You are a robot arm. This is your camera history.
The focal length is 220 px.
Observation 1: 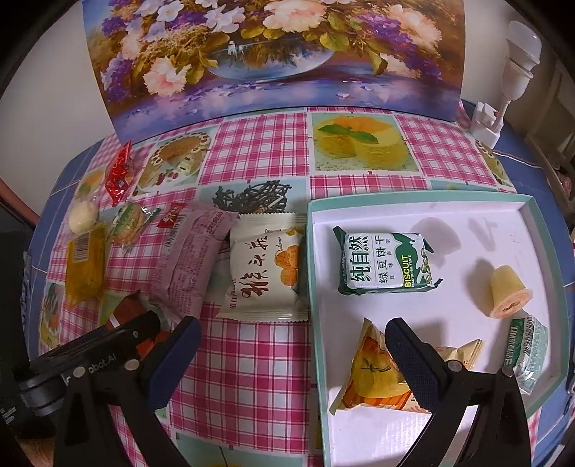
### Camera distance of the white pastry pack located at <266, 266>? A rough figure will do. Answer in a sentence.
I'd estimate 16cm.

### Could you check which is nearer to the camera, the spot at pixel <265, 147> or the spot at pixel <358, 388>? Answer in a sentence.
I'd say the spot at pixel <358, 388>.

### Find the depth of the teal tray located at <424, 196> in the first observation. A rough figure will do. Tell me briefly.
16cm.

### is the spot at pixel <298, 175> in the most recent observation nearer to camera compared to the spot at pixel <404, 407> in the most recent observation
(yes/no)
no

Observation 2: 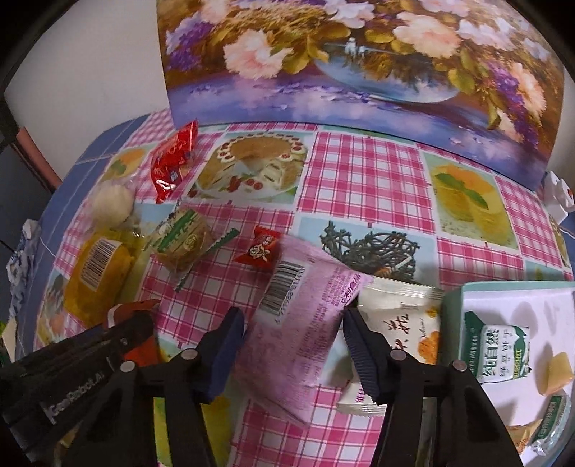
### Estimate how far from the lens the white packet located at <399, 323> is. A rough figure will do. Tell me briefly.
Roughly 12cm.

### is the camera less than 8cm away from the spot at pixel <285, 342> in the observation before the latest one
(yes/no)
no

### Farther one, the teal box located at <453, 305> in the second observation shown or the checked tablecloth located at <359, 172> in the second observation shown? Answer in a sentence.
The checked tablecloth, it's more distant.

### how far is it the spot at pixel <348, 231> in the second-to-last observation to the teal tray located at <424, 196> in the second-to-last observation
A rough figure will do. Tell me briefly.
Best guess: 7cm.

